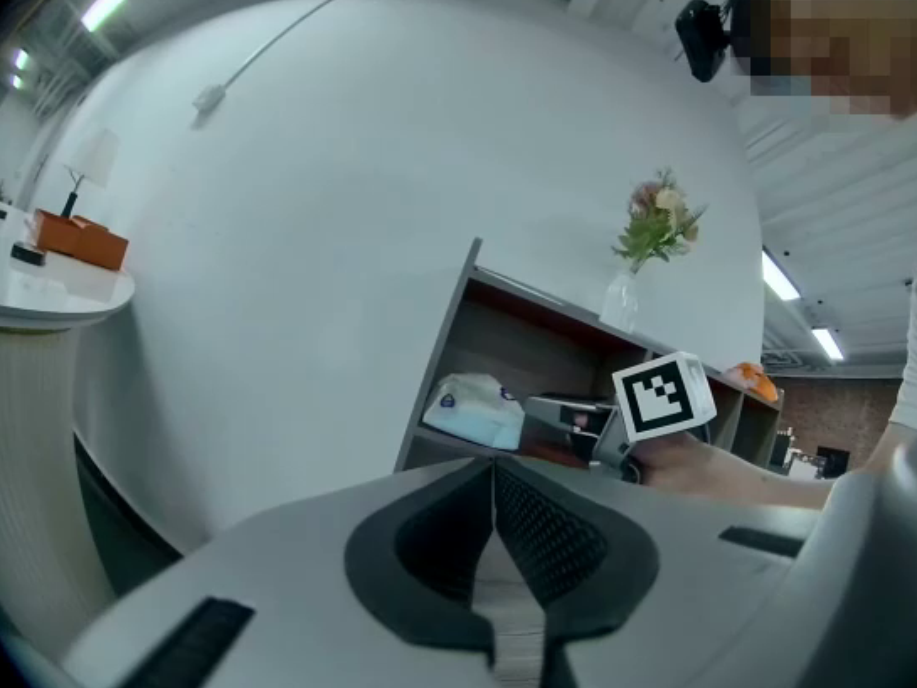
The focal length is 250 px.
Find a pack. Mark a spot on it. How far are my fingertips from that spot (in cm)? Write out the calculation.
Where the fingertips would meet: at (513, 444), depth ≈ 11.0 cm
Pack: at (475, 411), depth ≈ 31.8 cm
Ahead = object depth - fingertip depth = 31.8 - 11.0 = 20.8 cm
Right of the fingertips ≈ -3.5 cm
Down from the fingertips ≈ 5.5 cm
Straight-line distance = √(ahead² + right² + down²) = √(20.8² + (-3.5)² + 5.5²) = 21.8 cm
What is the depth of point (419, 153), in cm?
48.7
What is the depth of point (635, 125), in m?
0.615
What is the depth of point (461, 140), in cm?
50.8
